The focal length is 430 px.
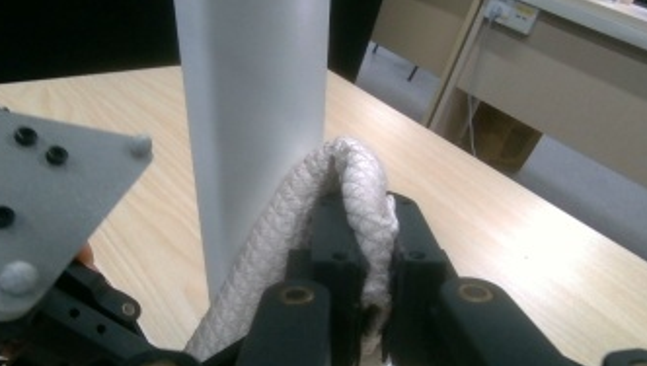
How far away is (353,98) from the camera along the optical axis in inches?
21.02

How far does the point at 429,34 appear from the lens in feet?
5.441

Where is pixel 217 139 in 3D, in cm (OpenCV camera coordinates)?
(-3.4, -1.4, 13.6)

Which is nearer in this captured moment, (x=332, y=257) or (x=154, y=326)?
(x=332, y=257)

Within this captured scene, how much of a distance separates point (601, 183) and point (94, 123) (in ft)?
7.551

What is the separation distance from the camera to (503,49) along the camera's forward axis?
1.504 meters

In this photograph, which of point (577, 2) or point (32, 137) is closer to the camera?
point (32, 137)

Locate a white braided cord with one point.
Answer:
[353,178]

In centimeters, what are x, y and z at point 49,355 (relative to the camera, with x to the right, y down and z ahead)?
(-9.2, 5.8, 13.9)

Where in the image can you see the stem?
(252, 90)

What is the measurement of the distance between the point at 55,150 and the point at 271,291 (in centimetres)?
6.4

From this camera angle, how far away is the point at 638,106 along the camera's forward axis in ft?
4.199

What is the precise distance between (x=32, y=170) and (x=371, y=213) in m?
0.073

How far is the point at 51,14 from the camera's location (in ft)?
3.546

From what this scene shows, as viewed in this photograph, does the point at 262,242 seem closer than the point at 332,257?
No

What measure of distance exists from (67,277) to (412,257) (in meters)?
0.121

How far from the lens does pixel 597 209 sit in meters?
1.855

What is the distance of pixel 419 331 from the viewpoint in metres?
0.077

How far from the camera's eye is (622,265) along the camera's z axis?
0.378 meters
